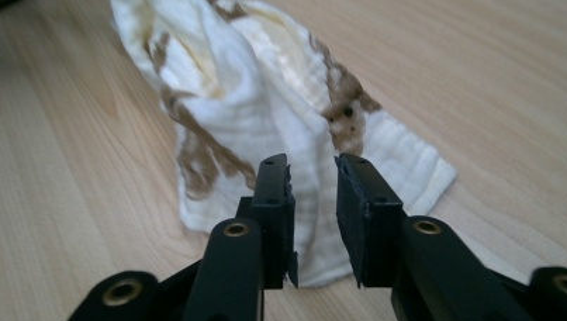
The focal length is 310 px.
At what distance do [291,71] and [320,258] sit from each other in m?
0.10

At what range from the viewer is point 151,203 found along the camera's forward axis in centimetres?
16.9

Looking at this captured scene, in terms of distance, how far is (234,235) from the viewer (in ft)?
0.22

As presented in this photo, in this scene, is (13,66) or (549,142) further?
(13,66)

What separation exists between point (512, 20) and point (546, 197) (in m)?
0.13

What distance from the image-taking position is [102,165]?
0.19 metres

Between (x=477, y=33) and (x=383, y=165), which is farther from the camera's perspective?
(x=477, y=33)

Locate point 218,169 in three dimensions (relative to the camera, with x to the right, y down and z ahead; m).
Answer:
(-0.033, 0.005, 0.155)

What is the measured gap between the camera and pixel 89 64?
0.769ft

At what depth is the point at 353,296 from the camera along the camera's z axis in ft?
0.44

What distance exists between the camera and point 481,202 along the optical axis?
0.15 metres

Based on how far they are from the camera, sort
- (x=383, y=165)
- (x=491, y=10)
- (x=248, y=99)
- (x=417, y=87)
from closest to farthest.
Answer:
(x=248, y=99) → (x=383, y=165) → (x=417, y=87) → (x=491, y=10)

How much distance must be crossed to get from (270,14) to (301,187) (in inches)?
4.54

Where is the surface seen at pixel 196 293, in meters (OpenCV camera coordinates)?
(-0.015, 0.022, 0.052)

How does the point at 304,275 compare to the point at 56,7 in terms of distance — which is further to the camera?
the point at 56,7

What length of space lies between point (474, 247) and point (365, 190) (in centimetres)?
9.7

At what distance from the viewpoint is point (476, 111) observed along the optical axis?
0.567 ft

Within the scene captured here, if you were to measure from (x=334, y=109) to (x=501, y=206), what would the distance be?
3.71 inches

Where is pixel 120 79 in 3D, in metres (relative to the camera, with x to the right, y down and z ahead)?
(-0.119, -0.059, 0.222)

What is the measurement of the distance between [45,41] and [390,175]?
0.965ft

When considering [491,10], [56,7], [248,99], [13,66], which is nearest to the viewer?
[248,99]

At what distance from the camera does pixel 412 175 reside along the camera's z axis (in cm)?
15.0

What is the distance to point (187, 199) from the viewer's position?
0.522 ft
